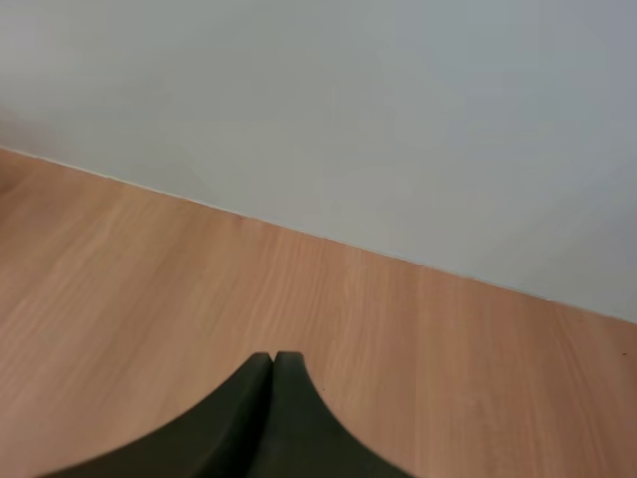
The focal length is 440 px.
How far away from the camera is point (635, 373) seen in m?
0.45

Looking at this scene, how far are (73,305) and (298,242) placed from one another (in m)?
0.23

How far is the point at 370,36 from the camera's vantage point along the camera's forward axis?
0.35m

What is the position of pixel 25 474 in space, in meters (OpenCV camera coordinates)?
(-0.193, 0.155, 0.283)

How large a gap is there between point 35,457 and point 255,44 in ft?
1.16

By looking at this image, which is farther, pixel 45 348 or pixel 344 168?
pixel 344 168

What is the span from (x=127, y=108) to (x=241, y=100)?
12.5cm

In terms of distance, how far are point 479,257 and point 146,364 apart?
1.163 ft

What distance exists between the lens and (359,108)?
394 millimetres

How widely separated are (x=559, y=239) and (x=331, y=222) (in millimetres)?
240

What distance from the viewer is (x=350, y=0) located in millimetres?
336

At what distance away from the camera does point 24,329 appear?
1.164ft

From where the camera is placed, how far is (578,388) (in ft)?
1.38

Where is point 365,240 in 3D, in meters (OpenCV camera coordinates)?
(0.053, 0.002, 0.496)

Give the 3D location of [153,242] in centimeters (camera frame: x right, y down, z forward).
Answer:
(-17.0, 0.4, 45.0)

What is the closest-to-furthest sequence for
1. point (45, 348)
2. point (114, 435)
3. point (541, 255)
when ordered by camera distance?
point (114, 435) < point (45, 348) < point (541, 255)

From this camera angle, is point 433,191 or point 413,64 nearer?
point 413,64

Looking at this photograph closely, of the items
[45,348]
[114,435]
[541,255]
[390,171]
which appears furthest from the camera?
[541,255]

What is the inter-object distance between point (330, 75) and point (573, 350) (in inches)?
14.90

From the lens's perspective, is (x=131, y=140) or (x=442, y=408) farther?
(x=131, y=140)

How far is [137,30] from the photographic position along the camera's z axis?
38.6 cm

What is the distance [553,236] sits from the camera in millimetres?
444

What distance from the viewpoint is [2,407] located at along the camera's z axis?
0.31 m
